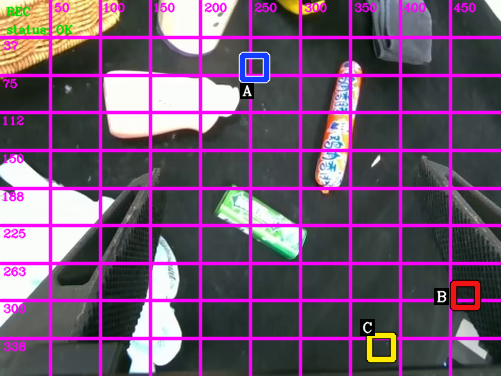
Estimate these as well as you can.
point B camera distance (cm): 9.0
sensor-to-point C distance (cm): 31.5
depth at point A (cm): 35.7
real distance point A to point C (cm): 30.7
